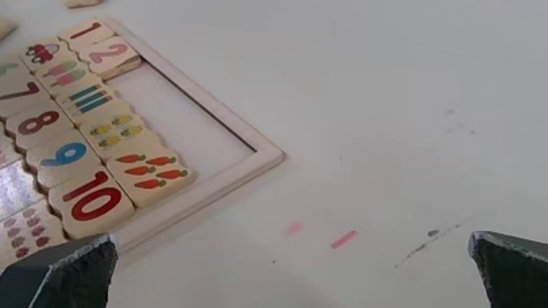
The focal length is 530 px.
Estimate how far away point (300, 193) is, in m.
0.210
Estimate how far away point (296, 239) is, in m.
0.194
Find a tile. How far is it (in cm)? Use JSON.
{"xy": [91, 206], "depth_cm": 21.6}
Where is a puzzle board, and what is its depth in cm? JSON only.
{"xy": [122, 151], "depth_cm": 23.8}
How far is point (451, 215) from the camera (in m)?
0.189
